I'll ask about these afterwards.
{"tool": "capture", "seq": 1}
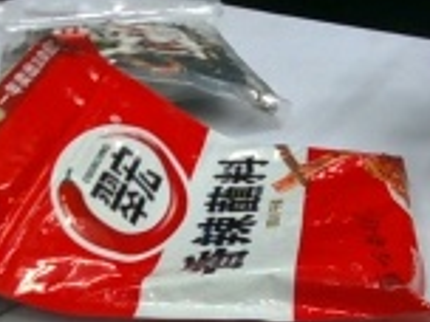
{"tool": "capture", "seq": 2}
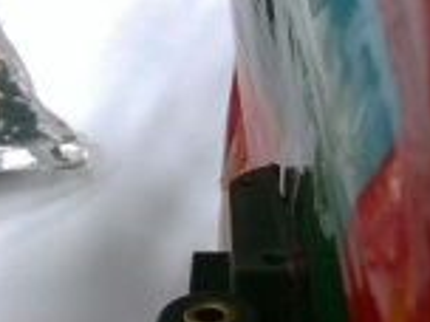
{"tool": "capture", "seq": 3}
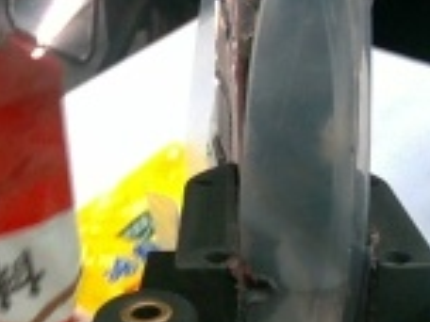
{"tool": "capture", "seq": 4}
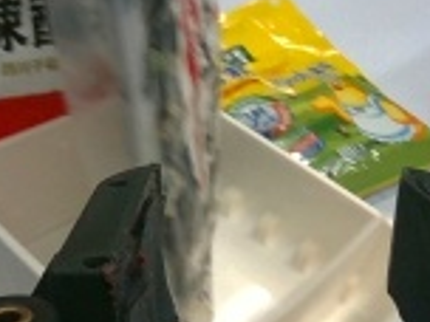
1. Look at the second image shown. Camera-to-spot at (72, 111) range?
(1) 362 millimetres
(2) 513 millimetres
(1) 362 millimetres
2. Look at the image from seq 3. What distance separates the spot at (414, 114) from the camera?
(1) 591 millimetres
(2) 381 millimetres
(1) 591 millimetres
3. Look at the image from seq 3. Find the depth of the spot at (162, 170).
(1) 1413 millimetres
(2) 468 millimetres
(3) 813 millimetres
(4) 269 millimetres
(2) 468 millimetres
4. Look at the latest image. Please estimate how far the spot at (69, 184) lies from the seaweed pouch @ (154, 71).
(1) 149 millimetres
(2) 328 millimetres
(1) 149 millimetres
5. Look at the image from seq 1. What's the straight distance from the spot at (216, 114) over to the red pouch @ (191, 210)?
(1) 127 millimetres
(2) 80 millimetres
(1) 127 millimetres
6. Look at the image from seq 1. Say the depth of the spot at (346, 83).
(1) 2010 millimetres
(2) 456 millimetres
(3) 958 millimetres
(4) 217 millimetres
(2) 456 millimetres
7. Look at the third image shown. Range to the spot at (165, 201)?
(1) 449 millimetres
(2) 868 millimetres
(1) 449 millimetres
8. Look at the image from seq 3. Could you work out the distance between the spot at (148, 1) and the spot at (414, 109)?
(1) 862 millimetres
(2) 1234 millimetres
(2) 1234 millimetres
